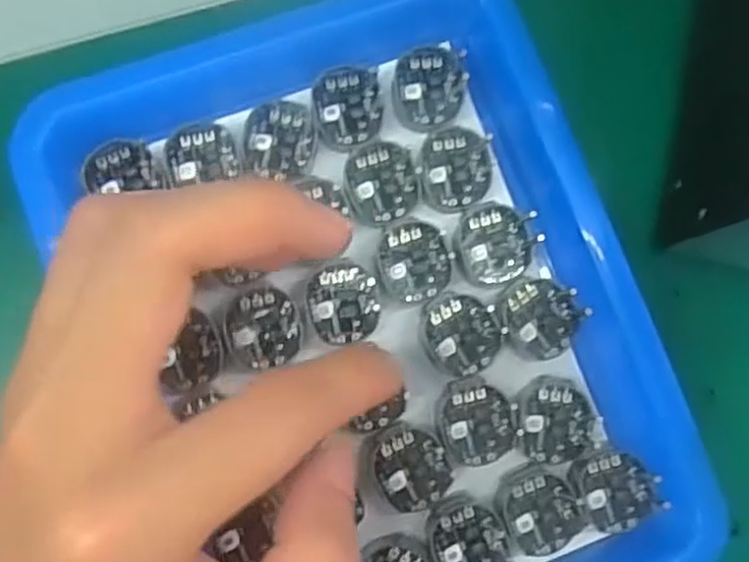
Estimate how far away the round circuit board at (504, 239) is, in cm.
25.3
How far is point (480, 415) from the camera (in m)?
0.242
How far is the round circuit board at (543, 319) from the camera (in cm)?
25.0
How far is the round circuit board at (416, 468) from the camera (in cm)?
24.1
